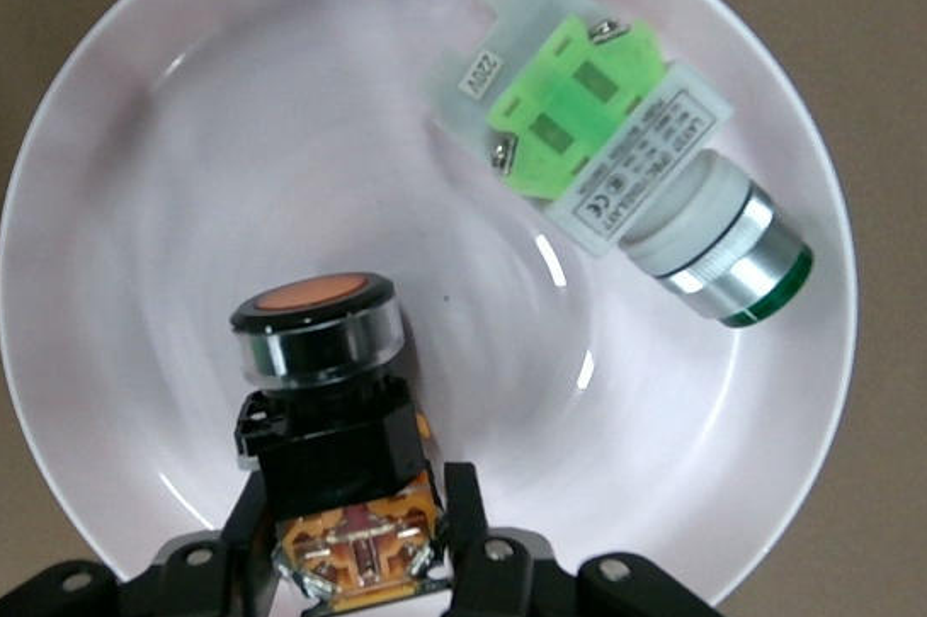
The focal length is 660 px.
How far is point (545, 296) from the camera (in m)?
0.154
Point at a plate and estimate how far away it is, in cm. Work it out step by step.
Location: (235, 140)
Endpoints: (5, 219), (852, 256)
Apparent size = √((852 - 5)² + (256 - 219)²) = 848 px
Actual size ≈ 17.7 cm
Distance from the camera = focal length × actual size / apparent size = 660 × 17.7 / 848 = 13.8 cm
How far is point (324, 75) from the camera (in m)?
0.145
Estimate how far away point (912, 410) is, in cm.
15.7
